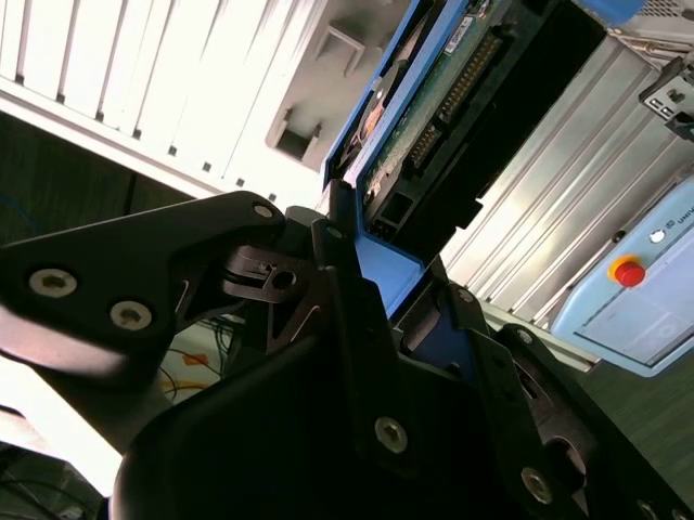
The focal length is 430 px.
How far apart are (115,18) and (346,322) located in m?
0.457

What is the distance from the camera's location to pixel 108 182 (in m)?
1.356

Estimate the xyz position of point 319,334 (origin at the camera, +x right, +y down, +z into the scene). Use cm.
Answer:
(-0.6, 1.6, 9.1)

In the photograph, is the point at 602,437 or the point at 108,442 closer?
the point at 108,442

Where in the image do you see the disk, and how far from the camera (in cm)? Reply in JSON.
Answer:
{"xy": [433, 98], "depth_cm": 12.6}

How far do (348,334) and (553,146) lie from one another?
472 mm

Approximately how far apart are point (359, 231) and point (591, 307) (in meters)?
0.513

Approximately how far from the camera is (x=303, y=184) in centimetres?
49.4

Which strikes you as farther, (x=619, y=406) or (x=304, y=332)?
(x=619, y=406)

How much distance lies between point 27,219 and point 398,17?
1.529 meters

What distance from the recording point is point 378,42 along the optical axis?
408 mm

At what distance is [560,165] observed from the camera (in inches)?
19.00

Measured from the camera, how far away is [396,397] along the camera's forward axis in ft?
0.247

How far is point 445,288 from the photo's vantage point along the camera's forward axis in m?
0.132

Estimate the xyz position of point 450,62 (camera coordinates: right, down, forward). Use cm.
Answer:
(3.0, -5.7, 12.4)

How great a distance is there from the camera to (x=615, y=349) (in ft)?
1.929

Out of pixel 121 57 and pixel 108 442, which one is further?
pixel 121 57

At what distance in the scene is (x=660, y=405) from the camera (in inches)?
76.80
